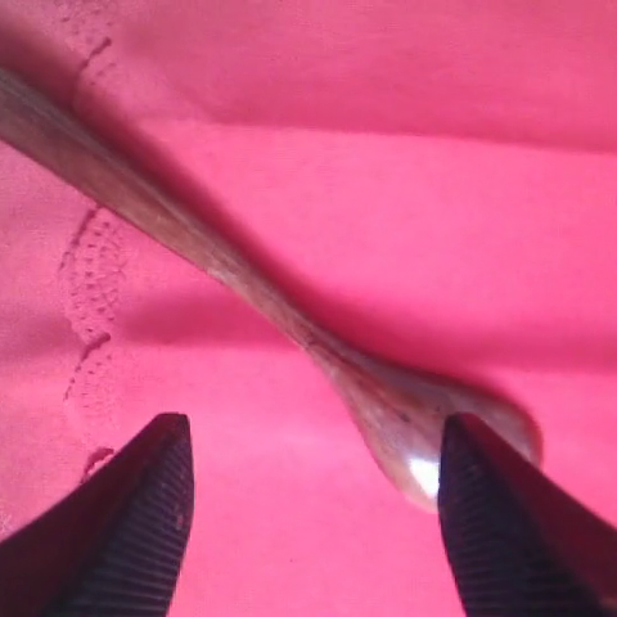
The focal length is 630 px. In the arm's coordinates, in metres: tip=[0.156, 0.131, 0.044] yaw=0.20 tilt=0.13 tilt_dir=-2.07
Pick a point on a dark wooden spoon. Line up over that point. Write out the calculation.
Dark wooden spoon: pixel (228, 273)
Where the gripper would land: (334, 328)
Offset right in the image ~ -0.028 m
Offset up in the image ~ 0.014 m
Image right, in the arm's axes = (cos(yaw), sin(yaw)) = (cos(0.20), sin(0.20)) = (0.980, 0.199)
Image up, in the arm's axes = (-sin(yaw), cos(yaw)) = (-0.199, 0.980)
Move = offset right * image right + offset up * image up = -0.028 * (0.980, 0.199) + 0.014 * (-0.199, 0.980) = (-0.030, 0.008) m
Target = tip + move = (0.156, 0.131) + (-0.030, 0.008) = (0.126, 0.139) m
Length of the move = sqrt((-0.030)**2 + 0.008**2) = 0.031 m
Lined up before moving (within 0.02 m)? 0.031 >= 0.02, so no
